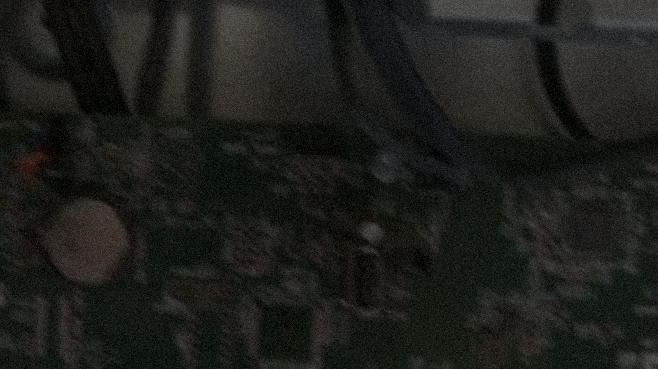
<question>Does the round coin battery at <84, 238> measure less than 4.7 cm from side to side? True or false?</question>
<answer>True</answer>
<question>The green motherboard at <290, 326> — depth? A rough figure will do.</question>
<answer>Approximately 20 cm</answer>
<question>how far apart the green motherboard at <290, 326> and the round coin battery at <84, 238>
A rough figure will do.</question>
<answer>Approximately 5 cm</answer>
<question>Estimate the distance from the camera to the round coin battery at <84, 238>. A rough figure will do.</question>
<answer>Approximately 20 cm</answer>
